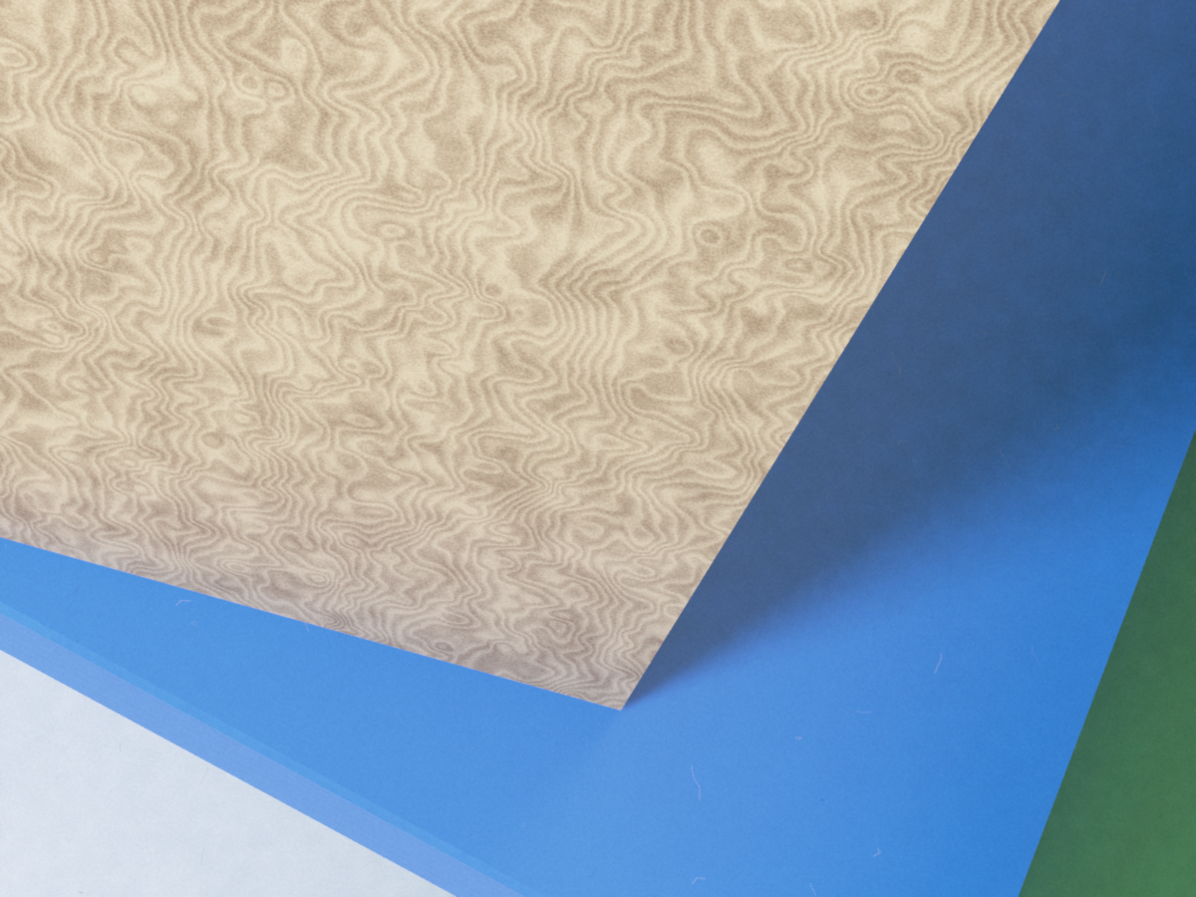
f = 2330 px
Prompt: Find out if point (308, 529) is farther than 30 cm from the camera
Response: Yes.

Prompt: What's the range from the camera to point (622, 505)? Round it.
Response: Roughly 55 cm.

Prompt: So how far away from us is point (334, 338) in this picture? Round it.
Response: Roughly 51 cm.

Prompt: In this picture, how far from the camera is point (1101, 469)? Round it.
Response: Roughly 72 cm.

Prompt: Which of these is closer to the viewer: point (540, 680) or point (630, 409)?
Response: Point (630, 409).

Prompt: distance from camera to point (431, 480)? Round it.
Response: Roughly 56 cm.

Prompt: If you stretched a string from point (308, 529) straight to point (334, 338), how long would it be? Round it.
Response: Roughly 9 cm.

